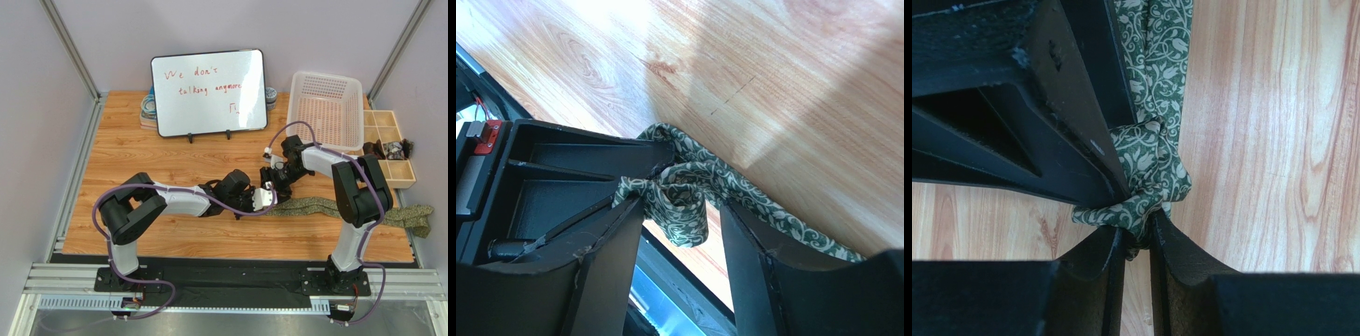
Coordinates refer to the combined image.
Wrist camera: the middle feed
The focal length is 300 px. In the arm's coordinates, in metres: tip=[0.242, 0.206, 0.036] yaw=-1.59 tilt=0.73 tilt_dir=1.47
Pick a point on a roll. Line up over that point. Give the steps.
Roll: pixel (681, 199)
Where the gripper would land: (676, 201)
Offset right in the image ≈ 0.005 m
Offset up in the image ≈ 0.007 m
Image right, in the arm's axes = (cos(yaw), sin(yaw)) = (cos(-1.59), sin(-1.59)) = (-0.019, -1.000)
Image up, in the arm's axes = (-sin(yaw), cos(yaw)) = (1.000, -0.019)
Move = offset right × image right + offset up × image up = 0.005 × (-0.019, -1.000) + 0.007 × (1.000, -0.019) = (0.007, -0.005) m
Target = tip + move = (0.242, 0.206) + (0.007, -0.005) = (0.249, 0.201) m
Length of the move = √(0.007² + (-0.005)²) = 0.009 m
Lined up before moving (within 0.02 m)? 0.009 < 0.02, so yes
